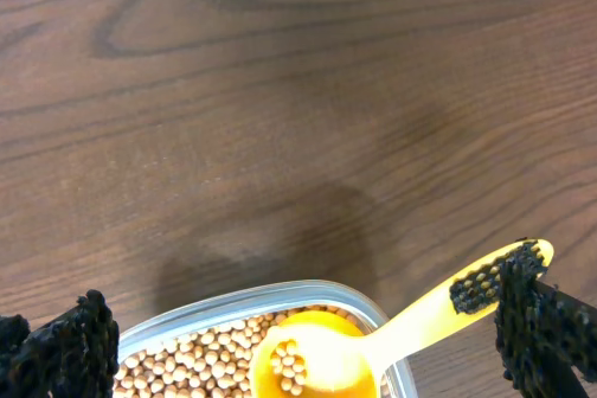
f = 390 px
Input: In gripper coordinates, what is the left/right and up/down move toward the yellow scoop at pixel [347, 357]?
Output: right by 1.0 inches, then down by 3.0 inches
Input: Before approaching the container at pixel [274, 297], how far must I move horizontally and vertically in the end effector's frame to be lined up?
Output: left by 0.4 inches, then down by 2.2 inches
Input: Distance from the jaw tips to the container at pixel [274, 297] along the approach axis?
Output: ~2.9 inches
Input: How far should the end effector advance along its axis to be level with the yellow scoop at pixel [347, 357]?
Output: ~2.3 inches
